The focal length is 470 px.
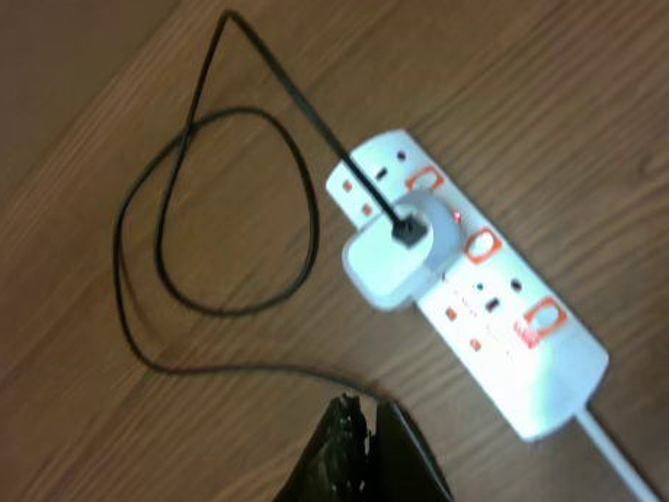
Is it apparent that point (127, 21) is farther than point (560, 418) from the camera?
Yes

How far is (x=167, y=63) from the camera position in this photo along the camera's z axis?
442 millimetres

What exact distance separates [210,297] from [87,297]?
0.14 m

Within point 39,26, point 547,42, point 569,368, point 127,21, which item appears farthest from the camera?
point 127,21

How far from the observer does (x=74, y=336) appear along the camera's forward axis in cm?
44.7

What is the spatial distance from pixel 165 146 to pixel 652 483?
0.43 meters

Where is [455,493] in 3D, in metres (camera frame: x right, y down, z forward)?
(0.075, 0.150, 0.284)

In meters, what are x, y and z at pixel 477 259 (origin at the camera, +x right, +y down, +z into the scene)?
(0.084, 0.005, 0.271)

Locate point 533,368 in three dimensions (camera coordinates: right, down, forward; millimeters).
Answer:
(109, 65, 250)

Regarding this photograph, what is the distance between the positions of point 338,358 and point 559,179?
0.614 ft

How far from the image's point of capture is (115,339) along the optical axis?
0.42 m

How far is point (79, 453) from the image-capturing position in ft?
1.40

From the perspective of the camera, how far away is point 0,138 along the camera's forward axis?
46.5 centimetres

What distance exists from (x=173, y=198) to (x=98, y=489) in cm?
25.3

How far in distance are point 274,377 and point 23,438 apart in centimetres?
27.8

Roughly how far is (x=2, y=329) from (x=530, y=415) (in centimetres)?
49.9

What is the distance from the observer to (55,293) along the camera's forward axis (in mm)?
465

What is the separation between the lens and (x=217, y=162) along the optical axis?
1.314ft

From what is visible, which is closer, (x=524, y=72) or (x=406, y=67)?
(x=524, y=72)

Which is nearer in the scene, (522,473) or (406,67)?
(522,473)

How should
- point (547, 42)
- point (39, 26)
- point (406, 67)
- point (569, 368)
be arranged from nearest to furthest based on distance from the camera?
point (569, 368) → point (547, 42) → point (406, 67) → point (39, 26)

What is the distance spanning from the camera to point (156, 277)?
41.3cm

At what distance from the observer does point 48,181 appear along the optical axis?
1.616ft
